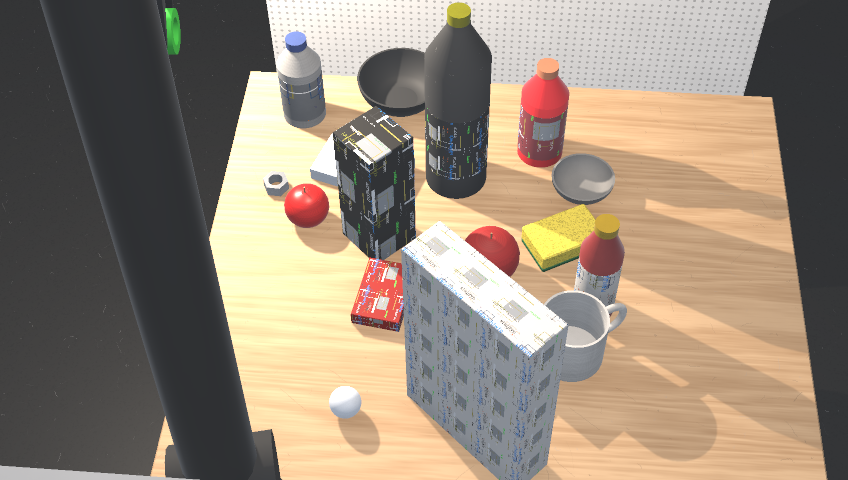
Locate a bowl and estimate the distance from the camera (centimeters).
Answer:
(394, 81), 182.0 centimeters

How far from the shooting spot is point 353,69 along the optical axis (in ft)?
6.877

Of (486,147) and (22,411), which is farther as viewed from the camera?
(22,411)

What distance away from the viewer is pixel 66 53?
0.848m

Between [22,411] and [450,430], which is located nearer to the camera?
[450,430]

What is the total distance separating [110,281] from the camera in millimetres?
2584

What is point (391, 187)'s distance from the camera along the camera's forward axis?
4.960 ft

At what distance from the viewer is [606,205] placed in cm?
167.0

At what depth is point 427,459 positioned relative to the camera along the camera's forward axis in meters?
1.424

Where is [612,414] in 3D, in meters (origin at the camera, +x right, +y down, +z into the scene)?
(0.234, 0.217, 1.460)

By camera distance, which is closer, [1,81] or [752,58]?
[752,58]

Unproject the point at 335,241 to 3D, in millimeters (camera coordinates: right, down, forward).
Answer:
(-123, 2, 1634)

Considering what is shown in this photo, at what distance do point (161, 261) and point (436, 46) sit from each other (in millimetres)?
623

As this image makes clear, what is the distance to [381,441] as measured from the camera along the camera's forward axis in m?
1.440

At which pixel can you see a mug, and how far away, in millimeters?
(584, 331), 1532 millimeters

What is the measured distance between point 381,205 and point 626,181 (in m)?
0.391

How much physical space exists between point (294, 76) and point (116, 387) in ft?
3.313

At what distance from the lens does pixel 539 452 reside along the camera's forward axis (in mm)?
1367

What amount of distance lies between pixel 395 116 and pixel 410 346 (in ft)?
1.614
